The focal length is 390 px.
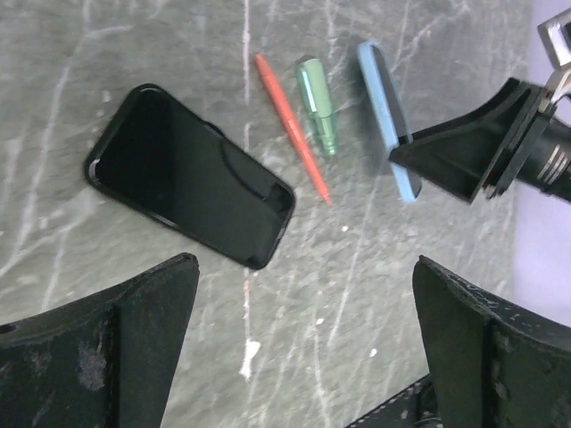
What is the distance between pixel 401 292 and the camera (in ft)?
1.52

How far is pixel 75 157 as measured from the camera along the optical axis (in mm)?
236

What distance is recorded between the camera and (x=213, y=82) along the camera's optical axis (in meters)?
0.28

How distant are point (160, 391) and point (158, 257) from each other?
16.3cm

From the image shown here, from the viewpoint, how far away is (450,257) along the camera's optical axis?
1.756 ft

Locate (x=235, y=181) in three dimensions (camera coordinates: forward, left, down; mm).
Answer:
(290, 37, -24)

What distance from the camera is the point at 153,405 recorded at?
0.377 feet

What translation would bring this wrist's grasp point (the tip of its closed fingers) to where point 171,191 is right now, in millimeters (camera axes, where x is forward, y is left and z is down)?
(112, 81, -33)

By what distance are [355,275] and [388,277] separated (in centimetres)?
6.1

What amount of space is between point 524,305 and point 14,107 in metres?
0.85

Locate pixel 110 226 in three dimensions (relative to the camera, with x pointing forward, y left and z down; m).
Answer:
(0.251, 0.109, 0.008)

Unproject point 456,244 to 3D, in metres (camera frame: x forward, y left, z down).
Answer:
(0.545, -0.251, 0.045)

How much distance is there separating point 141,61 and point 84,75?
0.117 feet

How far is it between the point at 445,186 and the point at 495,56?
39.6cm

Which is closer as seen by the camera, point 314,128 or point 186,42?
point 186,42

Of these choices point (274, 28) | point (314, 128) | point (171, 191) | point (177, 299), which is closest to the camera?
point (177, 299)

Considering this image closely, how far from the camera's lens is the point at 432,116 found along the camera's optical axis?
472 millimetres

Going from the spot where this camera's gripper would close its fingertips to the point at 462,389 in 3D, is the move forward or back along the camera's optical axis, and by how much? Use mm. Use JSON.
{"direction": "back", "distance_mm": 57}

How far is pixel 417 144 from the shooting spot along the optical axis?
1.048ft

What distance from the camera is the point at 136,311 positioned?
10.4 centimetres

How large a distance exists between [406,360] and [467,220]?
229mm

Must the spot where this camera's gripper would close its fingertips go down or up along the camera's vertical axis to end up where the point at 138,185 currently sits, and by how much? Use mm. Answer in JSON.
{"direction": "up", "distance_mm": 36}

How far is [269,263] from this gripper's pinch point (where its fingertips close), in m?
0.19

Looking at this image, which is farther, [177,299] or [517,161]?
[517,161]

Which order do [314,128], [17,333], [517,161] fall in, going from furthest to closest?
[314,128] > [517,161] > [17,333]

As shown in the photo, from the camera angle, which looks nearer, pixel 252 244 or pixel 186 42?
pixel 186 42

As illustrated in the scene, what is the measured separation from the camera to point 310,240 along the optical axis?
0.36m
